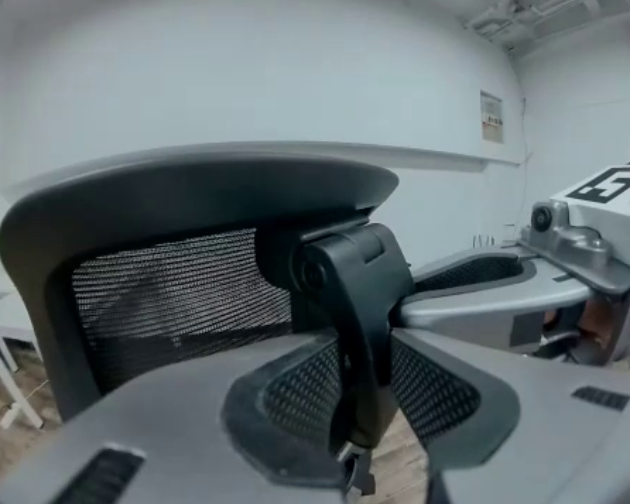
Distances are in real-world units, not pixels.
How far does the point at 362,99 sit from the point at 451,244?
1.577 meters

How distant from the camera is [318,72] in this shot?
1204 mm

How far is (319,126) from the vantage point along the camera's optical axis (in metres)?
1.323

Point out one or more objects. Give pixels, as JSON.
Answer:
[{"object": "black post", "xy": [346, 297]}]

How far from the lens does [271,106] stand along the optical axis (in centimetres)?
124.0

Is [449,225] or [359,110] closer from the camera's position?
[359,110]

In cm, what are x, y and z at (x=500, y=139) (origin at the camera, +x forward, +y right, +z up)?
(151.9, 193.3, 120.3)

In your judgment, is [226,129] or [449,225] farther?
[449,225]

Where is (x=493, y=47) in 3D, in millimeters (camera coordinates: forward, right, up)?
(1183, 1865, 2315)

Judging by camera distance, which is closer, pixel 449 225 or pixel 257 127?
pixel 257 127

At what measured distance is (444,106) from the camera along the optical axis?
4.501ft

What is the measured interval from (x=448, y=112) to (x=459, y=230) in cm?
116.7

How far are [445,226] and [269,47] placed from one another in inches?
82.31

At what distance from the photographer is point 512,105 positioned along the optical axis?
1.405 m

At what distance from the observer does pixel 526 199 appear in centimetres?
173.0

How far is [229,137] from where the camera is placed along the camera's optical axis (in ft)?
4.129

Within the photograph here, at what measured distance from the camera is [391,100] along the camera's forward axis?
1321mm

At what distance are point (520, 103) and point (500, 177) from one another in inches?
41.36
